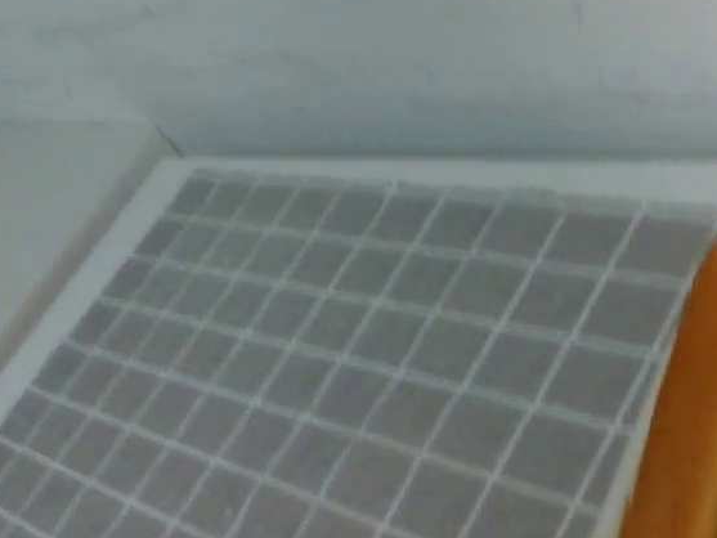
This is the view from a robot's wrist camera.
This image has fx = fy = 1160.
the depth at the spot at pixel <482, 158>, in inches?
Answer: About 30.8 in
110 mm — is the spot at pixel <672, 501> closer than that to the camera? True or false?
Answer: False
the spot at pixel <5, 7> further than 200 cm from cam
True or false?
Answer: False
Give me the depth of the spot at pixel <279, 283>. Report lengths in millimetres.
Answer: About 782 mm
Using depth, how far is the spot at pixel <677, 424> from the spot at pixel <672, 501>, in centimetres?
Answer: About 1.6 cm
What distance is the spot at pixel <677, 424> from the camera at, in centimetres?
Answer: About 23.0 cm
